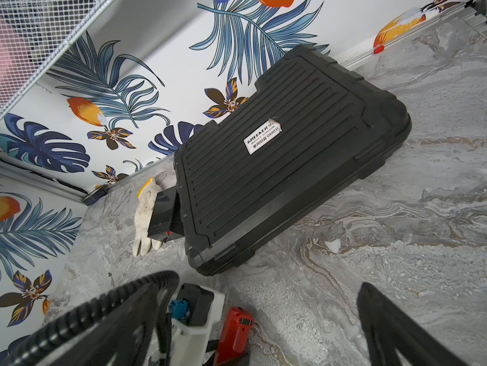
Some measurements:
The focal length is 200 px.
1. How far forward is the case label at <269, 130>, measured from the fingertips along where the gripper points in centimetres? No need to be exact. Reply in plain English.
Something like 28cm.
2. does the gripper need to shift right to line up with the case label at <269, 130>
Yes.
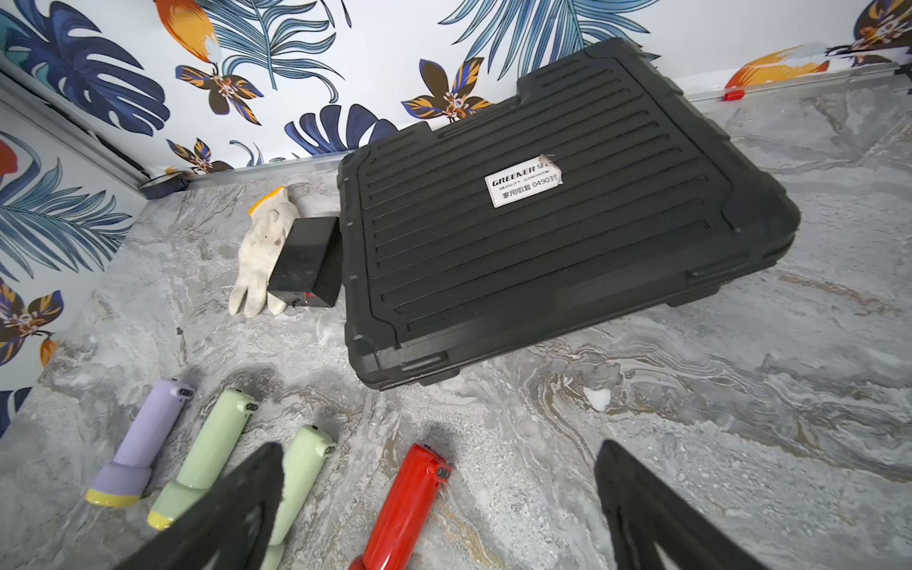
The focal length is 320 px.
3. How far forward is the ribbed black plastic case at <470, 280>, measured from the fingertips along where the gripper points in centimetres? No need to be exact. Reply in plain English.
Something like 18cm.
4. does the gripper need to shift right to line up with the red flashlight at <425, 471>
No.
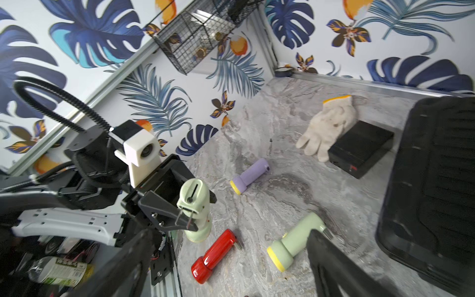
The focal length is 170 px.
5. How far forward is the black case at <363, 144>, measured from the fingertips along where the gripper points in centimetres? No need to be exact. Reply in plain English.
Something like 25cm.
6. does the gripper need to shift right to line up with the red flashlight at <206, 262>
No.
